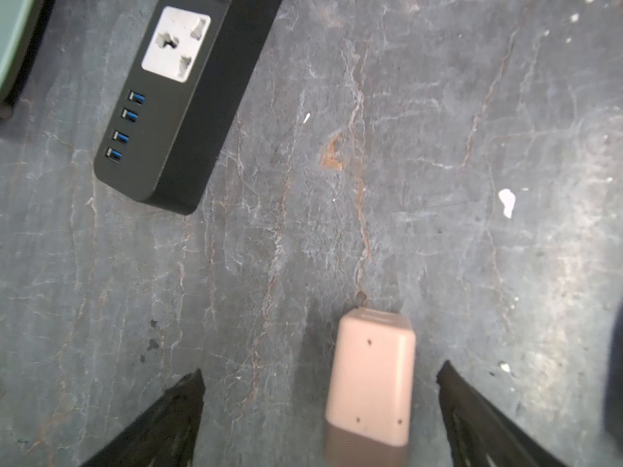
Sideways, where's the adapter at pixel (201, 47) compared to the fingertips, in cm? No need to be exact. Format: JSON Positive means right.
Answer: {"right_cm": -6}
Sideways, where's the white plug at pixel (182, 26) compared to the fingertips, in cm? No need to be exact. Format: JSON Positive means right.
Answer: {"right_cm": -7}
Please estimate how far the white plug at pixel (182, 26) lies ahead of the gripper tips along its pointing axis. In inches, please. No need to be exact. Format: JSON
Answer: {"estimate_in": 4}
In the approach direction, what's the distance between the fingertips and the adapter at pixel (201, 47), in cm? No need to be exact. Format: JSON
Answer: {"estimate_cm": 9}
